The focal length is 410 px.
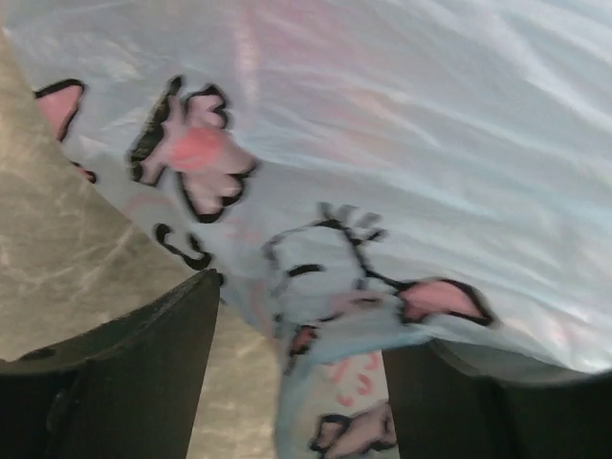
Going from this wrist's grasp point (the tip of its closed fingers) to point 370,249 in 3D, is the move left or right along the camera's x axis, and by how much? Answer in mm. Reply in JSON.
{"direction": "right", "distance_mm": 22}

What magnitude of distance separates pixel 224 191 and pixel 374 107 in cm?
5.4

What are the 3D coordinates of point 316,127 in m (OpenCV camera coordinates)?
(0.004, -0.032, 0.130)

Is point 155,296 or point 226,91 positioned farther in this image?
point 155,296

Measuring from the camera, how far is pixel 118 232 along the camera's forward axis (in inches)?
9.18

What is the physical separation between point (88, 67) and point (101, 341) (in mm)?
110

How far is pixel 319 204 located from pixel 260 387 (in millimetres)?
225

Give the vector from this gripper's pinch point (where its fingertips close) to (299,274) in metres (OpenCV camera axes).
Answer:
(0.002, -0.005, -0.029)

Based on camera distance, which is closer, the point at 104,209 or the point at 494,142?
the point at 494,142

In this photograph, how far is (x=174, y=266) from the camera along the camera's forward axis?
0.840ft

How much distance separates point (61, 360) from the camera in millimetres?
71

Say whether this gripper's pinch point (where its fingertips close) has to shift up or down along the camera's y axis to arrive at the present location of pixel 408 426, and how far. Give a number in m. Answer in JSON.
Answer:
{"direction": "down", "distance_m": 0.030}

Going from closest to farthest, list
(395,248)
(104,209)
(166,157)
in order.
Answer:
(395,248)
(166,157)
(104,209)

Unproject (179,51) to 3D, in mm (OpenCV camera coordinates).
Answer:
(-43, -60, 139)

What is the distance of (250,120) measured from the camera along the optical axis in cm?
13.2

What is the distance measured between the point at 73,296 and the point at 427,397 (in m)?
0.205

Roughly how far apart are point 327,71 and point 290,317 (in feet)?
0.256

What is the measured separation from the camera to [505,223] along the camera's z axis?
12.7cm

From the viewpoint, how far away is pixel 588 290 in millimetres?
129

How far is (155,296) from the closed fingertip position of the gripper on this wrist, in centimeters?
13.6

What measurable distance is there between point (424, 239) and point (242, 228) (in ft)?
0.182

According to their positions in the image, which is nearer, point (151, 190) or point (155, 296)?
point (151, 190)

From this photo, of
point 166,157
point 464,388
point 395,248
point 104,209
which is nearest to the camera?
point 464,388

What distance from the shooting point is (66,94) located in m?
0.151

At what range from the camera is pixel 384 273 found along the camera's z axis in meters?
0.116

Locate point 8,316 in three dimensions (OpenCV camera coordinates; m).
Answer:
(-0.149, 0.044, 0.206)

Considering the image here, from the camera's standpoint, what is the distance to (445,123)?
130 mm
